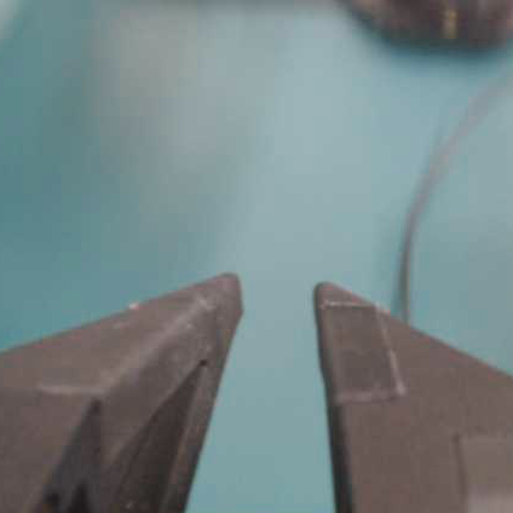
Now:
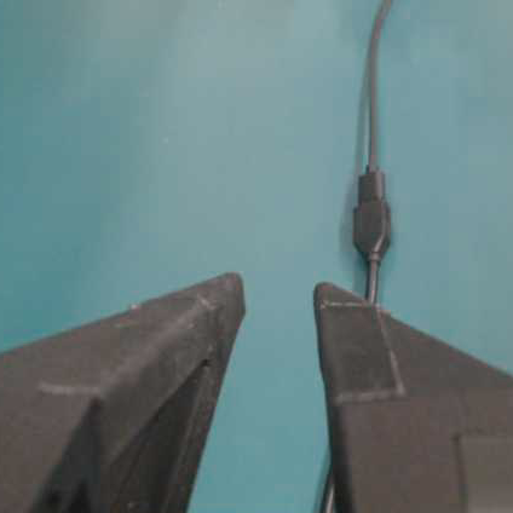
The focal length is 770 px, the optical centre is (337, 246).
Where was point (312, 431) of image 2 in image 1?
out of view
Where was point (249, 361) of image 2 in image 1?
out of view
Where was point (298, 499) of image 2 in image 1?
out of view
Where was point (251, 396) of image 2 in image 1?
out of view
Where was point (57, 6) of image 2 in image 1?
[129, 198]
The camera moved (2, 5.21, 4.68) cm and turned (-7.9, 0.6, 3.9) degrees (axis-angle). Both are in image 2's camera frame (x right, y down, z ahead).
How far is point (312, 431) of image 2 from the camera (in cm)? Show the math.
Same point in image 1: out of view, so can't triangulate
Estimated depth ~ 31.0 cm
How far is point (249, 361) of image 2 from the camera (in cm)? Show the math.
Same point in image 1: out of view, so can't triangulate
Estimated depth ~ 32.9 cm
